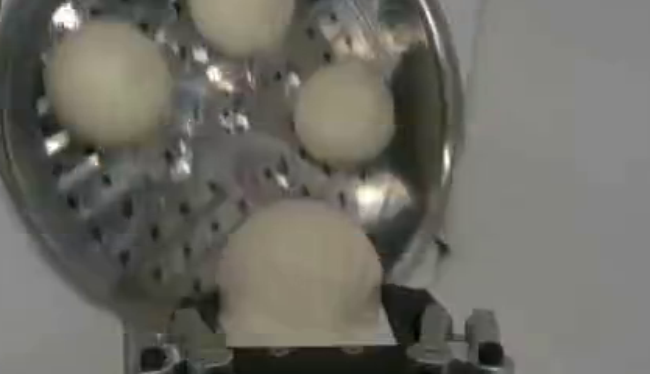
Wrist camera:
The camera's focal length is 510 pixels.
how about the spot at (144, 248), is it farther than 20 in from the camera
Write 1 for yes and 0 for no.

0

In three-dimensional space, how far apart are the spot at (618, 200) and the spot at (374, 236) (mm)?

approximately 261 mm

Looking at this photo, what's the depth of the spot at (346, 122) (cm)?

approximately 35.5 cm

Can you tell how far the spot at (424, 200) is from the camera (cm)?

approximately 34.4 cm

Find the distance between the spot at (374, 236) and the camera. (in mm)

approximately 354 mm

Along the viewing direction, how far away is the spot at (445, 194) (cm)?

approximately 33.9 cm

